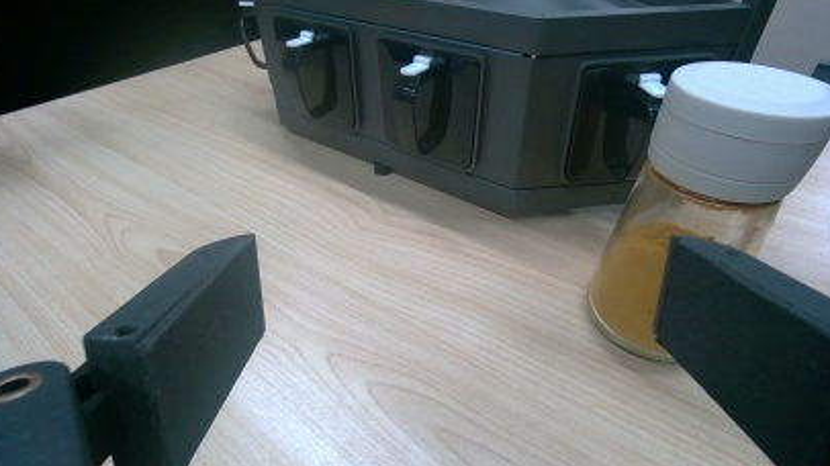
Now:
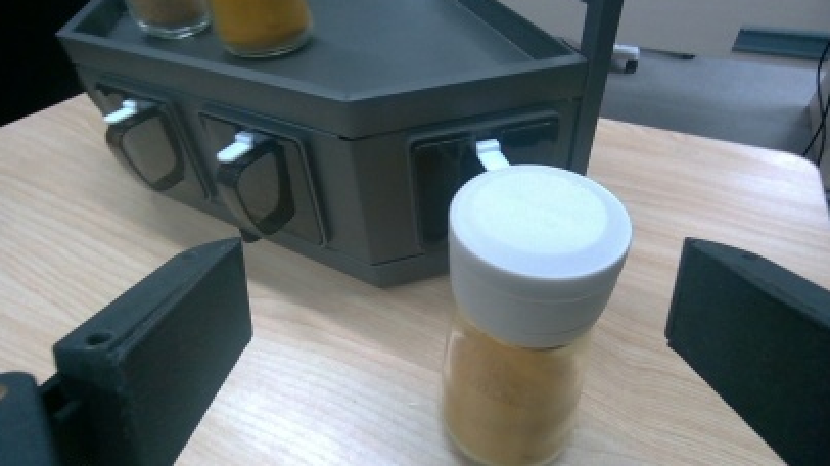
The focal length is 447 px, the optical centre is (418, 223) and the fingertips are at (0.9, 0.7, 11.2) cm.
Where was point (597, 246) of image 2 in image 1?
[819, 102]
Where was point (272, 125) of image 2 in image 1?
[452, 46]
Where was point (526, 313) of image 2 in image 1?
[736, 153]
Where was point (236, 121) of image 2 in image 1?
[416, 44]
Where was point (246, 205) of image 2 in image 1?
[416, 120]
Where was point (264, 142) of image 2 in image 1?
[438, 65]
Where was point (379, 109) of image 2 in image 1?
[564, 30]
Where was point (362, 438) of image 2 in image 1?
[514, 327]
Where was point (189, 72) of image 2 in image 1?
[377, 0]
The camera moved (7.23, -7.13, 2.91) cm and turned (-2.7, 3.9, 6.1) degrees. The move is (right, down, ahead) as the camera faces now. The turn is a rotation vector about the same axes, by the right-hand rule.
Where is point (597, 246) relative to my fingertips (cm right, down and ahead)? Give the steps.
Match in image 1: (819, 102)
Lens distortion: small
Without the rotation = (819, 102) rotated by (2.7, -3.9, -6.1) degrees = (758, 48)
Disparity in y = 48 - 246 = -198 px
Pixels from centre = 48 - 223 = -175 px
Depth = (focal length * move down - pixels from centre * move ahead) / disparity = (447 * (-7.13) - (-175) * 2.91) / (-198) = (-3187.11 - (-509.25)) / (-198) = -2677.86 / (-198) = 13.5 cm
Right of the camera = (x - centre x) * depth / focal length = (597 - 418) * 13.5 / 447 = 5.4 cm
Down from the camera = (y - centre y) * depth / focal length = (246 - 223) * 13.5 / 447 = 0.7 cm
From the fingertips = (right, down, depth) - fingertips = (5.4, 0.7, 13.5) - (0.9, 0.7, 11.2) = (4.5, 0.0, 2.3) cm
Would the fingertips close on that exact spot? no
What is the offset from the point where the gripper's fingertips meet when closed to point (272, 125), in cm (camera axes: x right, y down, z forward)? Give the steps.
Match in image 1: (452, 46)
Lens distortion: small
Without the rotation = (452, 46) rotated by (2.7, -3.9, -6.1) degrees = (401, 20)
Disparity in x = 401 - 272 = 129 px
Pixels from centre = 401 - 418 = -17 px
Depth = (focal length * move right - pixels from centre * move ahead) / disparity = (447 * 7.23 - (-17) * 2.91) / 129 = (3231.81 - (-49.47)) / 129 = 3281.28 / 129 = 25.4 cm
Right of the camera = (x - centre x) * depth / focal length = (272 - 418) * 25.4 / 447 = -8.3 cm
Down from the camera = (y - centre y) * depth / focal length = (125 - 223) * 25.4 / 447 = -5.6 cm
From the fingertips = (right, down, depth) - fingertips = (-8.3, -5.6, 25.4) - (0.9, 0.7, 11.2) = (-9.2, -6.3, 14.2) cm
Would the fingertips close on that exact spot? no
